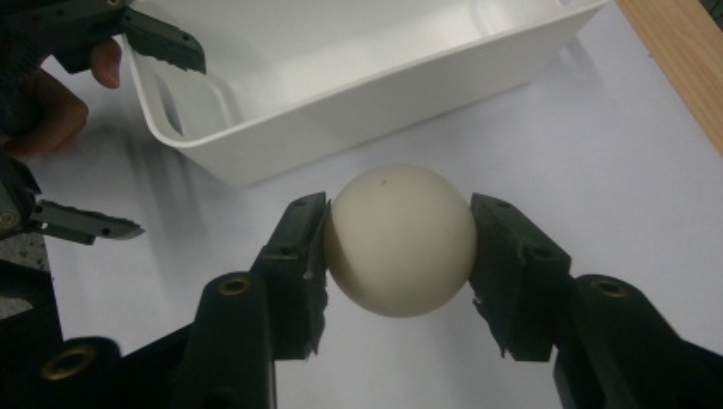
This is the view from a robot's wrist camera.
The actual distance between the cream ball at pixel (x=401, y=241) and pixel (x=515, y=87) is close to 11 in.
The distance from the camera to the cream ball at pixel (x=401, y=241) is 3 in.
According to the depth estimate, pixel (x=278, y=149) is 9 in from the camera.
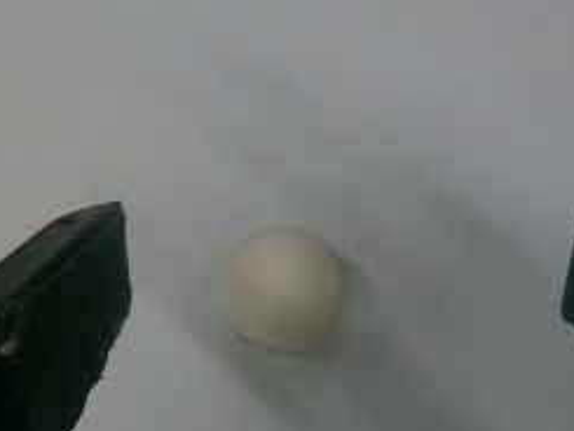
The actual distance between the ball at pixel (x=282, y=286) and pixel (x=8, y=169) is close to 5 in.
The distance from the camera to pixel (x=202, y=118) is 9 in.
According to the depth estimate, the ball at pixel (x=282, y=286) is 6 in from the camera.
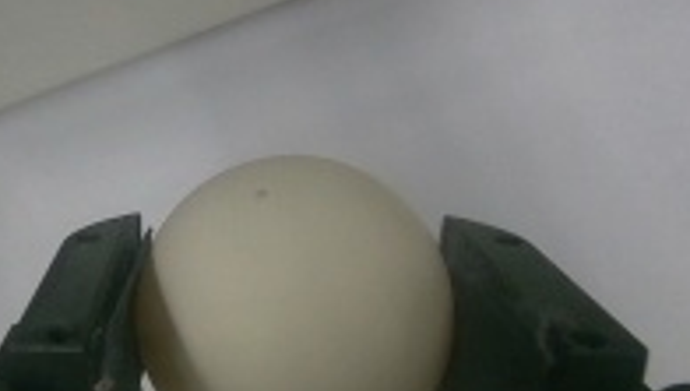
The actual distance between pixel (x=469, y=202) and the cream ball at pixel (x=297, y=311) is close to 9 in.
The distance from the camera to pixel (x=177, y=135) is 11 in.
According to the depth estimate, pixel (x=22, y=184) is 10 in from the camera.
